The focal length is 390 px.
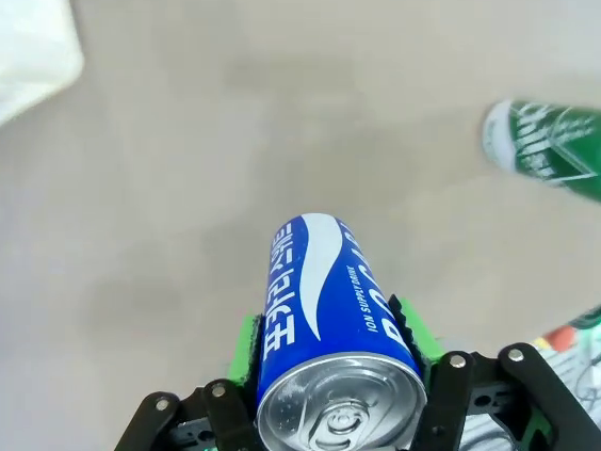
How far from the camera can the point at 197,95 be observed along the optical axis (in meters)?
0.23

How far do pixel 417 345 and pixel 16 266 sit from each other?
0.31m

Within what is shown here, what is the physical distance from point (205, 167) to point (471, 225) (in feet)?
0.67

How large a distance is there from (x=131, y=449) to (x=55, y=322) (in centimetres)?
25.5

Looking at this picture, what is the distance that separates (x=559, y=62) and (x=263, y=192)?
26.0 centimetres

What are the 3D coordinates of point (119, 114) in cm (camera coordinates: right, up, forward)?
(-12.1, 7.4, 23.3)

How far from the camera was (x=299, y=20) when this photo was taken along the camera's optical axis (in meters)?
0.23

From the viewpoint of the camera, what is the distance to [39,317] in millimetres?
273

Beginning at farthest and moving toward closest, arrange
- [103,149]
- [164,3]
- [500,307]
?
[500,307]
[103,149]
[164,3]

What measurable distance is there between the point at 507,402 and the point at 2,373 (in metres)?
0.42

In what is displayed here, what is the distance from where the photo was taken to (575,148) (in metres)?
0.16

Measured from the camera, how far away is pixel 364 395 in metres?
0.10

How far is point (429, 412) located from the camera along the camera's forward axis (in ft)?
0.27

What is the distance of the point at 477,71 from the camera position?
24.4cm

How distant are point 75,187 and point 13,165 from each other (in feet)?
0.20

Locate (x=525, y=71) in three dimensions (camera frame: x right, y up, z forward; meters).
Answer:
(0.173, 0.118, 0.246)

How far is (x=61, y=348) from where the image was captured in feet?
0.93

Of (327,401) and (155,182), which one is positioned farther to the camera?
(155,182)

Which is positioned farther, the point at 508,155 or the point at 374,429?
the point at 508,155

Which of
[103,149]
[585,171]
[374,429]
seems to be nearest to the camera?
[374,429]

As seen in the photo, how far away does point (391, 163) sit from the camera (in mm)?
262

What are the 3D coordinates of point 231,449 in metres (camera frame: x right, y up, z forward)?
(-0.016, -0.052, 0.079)

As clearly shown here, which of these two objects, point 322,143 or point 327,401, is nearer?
point 327,401
